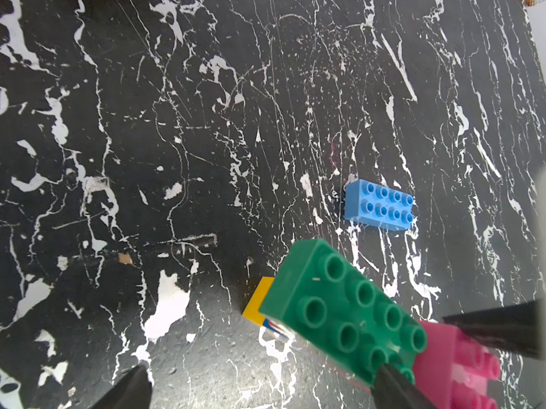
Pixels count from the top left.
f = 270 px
Q1. Suppose a half-photo thumbnail must include the light blue block at (379, 206). Which half, right or left, should it show?
A1. right

Q2. In a depth map coloured red for near and blue for far, would the green brick at (322, 298) be redder than the light blue block at (379, 206)?
A2. yes

Q3. Coming at the light blue block at (379, 206) from the side nearest the gripper: is that from the right or left in the image?
A3. left

